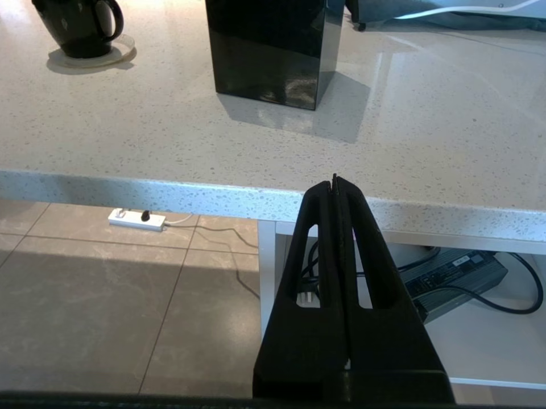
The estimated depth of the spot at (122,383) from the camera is 1122 millimeters.
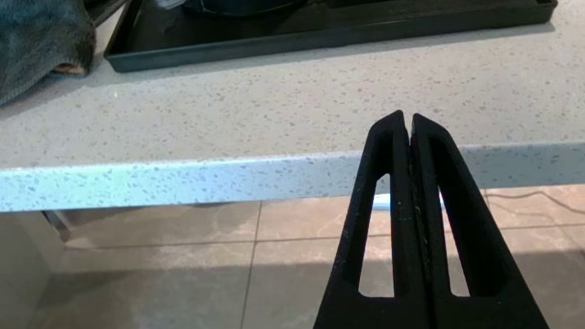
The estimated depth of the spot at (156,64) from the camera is 439 millimeters.
